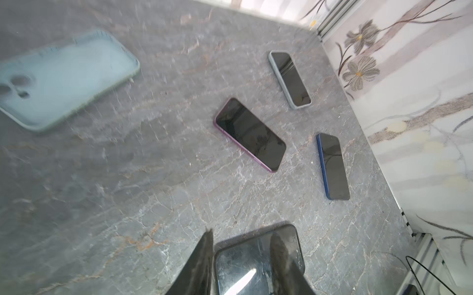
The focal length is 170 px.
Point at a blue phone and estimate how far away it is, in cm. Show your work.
Location: (332, 165)
Edge pixels: (327, 134), (338, 199)
Span in pixels = √((338 - 327)² + (199 - 134)²) = 66 px
Physical span ≈ 14.5 cm
Distance from the camera = focal length · physical span / span in pixels = 170 · 14.5 / 66 = 37.3 cm
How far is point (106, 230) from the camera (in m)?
0.185
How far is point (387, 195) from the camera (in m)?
0.468
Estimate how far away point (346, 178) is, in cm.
39.3
